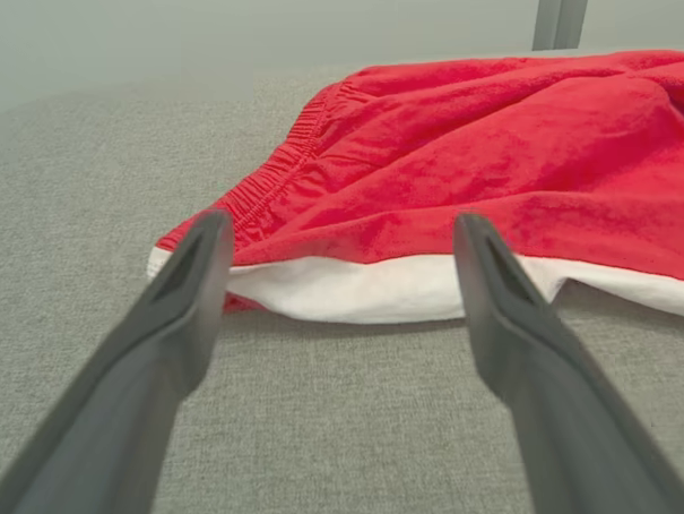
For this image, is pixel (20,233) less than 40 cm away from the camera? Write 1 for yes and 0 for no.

1

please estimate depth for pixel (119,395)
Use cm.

Estimated at 7.3 cm.

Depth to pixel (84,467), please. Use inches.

About 2.6 in.

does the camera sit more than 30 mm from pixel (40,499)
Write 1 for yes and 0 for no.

1

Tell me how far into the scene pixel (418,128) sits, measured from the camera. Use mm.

The depth is 280 mm.

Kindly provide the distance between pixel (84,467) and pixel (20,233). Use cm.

I'd say 27.1 cm.

